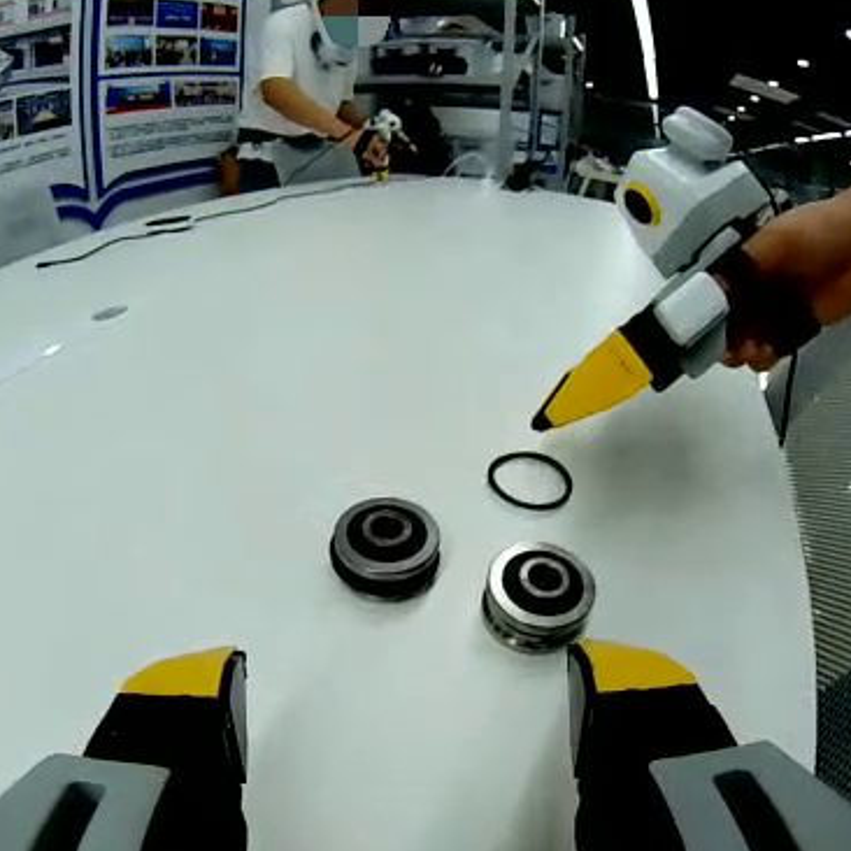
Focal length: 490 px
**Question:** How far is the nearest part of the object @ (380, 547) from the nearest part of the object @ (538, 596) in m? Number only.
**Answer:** 0.02

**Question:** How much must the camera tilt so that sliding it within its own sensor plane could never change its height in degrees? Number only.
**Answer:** 56

